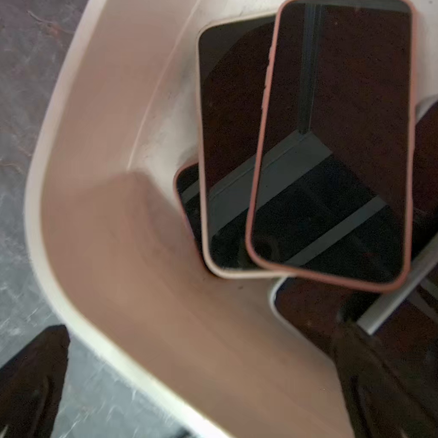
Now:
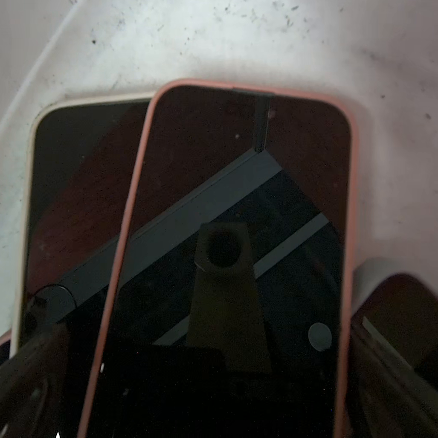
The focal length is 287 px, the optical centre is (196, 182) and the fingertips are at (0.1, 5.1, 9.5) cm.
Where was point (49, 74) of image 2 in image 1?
[203, 8]
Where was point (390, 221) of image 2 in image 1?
out of view
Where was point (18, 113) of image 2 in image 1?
[186, 32]
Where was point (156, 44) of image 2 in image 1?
out of view
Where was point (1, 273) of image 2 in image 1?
[171, 137]
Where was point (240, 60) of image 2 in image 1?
out of view
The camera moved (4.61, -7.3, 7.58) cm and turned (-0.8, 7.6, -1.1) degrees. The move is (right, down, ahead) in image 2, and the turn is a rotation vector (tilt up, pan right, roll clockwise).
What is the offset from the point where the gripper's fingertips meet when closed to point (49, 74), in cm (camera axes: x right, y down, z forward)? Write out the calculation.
Match in image 1: (203, 8)
Lens distortion: small
With the camera's turn undone = (203, 8) rotated by (0.8, -7.6, 1.1) degrees = (168, 1)
Shift in x = 168 - 49 = 119 px
Pixels from centre = 168 - 196 = -28 px
Depth = (focal length * move right - pixels from centre * move ahead) / shift = (287 * 4.61 - (-28) * 7.58) / 119 = (1323.07 - (-212.24)) / 119 = 1535.31 / 119 = 12.9 cm
Right of the camera: about -6.6 cm
Down from the camera: about -4.5 cm
From the fingertips = (right, down, depth) - fingertips = (-6.6, -4.5, 12.9) - (0.1, 5.1, 9.5) = (-6.7, -9.6, 3.4) cm
Between the fingers? no
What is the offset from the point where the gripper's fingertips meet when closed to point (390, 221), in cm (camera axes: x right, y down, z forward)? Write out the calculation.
Match in image 1: out of view, so can't triangulate
Depth by eye: about 12.5 cm
Right of the camera = (x - centre x) * depth / focal length = (390 - 196) * 12.5 / 287 = 8.4 cm
Down from the camera = (y - centre y) * depth / focal length = (221 - 182) * 12.5 / 287 = 1.7 cm
From the fingertips = (right, down, depth) - fingertips = (8.4, 1.7, 12.5) - (0.1, 5.1, 9.5) = (8.3, -3.4, 3.0) cm
Between the fingers? no
